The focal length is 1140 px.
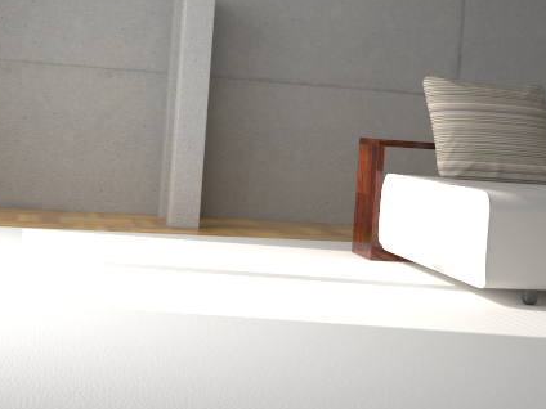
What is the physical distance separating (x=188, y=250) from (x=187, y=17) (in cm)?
194

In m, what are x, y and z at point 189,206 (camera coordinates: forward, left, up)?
(7.92, 0.57, -0.01)

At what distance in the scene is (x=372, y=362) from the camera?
3798 mm

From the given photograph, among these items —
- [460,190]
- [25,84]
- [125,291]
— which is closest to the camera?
[125,291]

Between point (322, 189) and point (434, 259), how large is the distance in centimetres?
340

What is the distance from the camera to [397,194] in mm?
6353

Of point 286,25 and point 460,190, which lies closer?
point 460,190

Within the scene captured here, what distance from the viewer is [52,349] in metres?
3.71

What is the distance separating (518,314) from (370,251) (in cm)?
179

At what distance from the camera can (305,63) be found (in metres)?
8.97

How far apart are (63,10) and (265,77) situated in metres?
1.62

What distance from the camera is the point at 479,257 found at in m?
5.17

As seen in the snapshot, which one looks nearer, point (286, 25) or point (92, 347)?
point (92, 347)

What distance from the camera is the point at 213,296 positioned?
498 cm

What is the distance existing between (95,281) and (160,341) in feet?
4.45

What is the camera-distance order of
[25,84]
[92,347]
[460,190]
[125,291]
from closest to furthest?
[92,347], [125,291], [460,190], [25,84]

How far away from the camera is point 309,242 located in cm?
752

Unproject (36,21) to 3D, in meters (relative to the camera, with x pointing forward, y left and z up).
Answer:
(8.53, 1.75, 1.37)

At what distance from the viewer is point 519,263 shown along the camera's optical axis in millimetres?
5181

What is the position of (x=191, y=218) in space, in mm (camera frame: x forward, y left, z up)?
(7929, 559, -89)

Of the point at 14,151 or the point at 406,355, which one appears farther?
the point at 14,151

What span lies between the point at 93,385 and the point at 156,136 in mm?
5633

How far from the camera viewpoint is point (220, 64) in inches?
348
